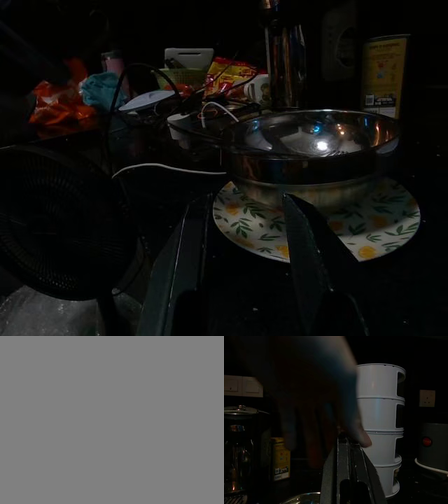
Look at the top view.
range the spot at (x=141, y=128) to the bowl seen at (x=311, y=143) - 0.538 m
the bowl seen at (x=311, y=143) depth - 0.300 m
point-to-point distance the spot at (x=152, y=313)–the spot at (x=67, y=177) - 0.538 m
